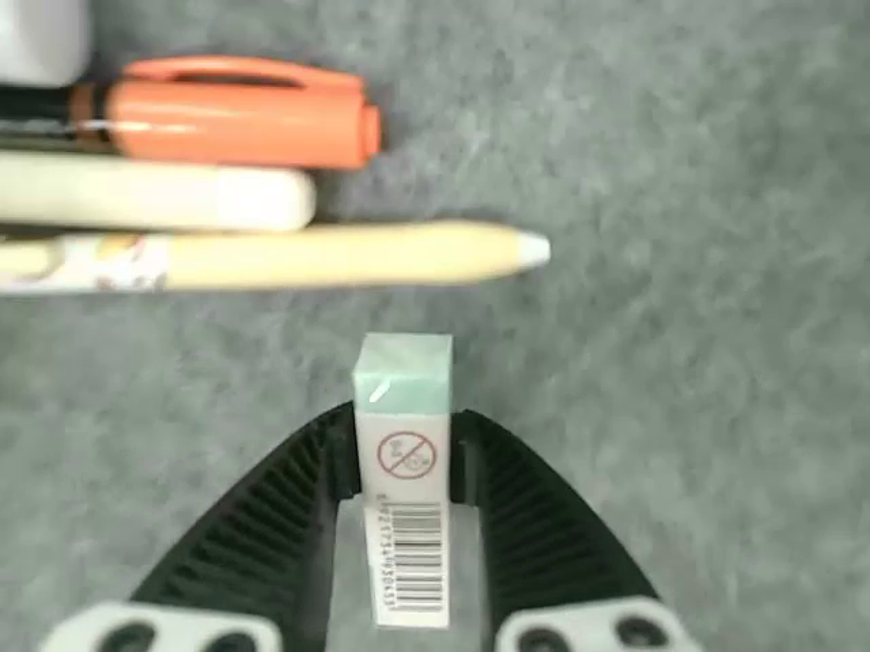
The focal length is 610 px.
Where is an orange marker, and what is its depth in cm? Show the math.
Pixel: (313, 121)
Opposite edges: (188, 160), (192, 57)
Size in pixels = sqrt((192 - 188)**2 + (160 - 57)**2) = 103 px
Physical size ~ 1.6 cm
Depth = focal length * physical size / size in pixels = 610 * 1.6 / 103 = 9.5 cm
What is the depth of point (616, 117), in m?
0.105
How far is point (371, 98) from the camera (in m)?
0.106
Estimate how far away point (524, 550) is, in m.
0.089
